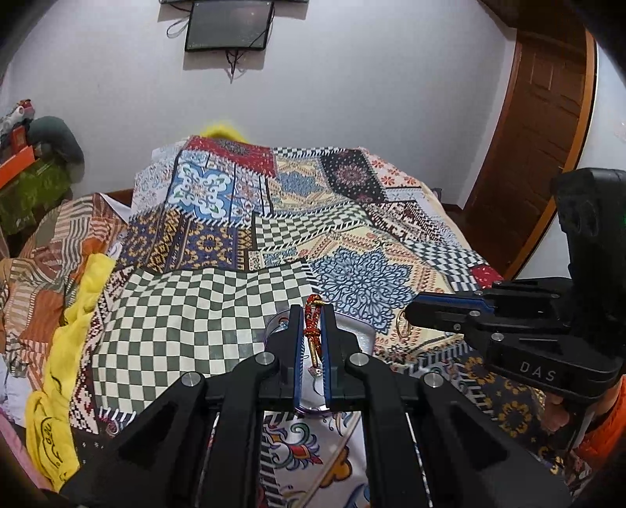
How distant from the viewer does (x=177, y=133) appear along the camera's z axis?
1.022 metres

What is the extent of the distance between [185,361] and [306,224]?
31.1 cm

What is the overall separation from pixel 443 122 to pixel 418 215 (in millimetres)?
1359

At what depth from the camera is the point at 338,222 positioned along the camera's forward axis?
39.5cm

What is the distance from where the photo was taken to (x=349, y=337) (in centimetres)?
9.5

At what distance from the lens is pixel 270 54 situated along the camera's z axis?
0.896 m

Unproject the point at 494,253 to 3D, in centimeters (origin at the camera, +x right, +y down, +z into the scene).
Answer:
(147.1, 1.4, 155.7)

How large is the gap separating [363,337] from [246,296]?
0.133m

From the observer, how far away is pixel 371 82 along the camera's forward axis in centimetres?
112.0

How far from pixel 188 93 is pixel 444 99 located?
5.326 ft

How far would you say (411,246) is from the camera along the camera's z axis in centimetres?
38.3

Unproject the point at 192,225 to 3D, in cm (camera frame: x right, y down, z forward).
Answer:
(-20.1, -4.4, 36.1)

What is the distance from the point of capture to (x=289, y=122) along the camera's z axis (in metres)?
1.190

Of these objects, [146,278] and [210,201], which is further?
[210,201]

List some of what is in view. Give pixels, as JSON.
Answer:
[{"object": "wooden door", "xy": [540, 129]}, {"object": "clear plastic tray", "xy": [362, 336]}, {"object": "gold ring", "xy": [403, 326]}, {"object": "yellow cloth", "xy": [67, 352]}]

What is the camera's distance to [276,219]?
0.449 m

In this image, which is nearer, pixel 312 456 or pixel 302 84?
pixel 312 456

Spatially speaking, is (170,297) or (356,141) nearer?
(170,297)
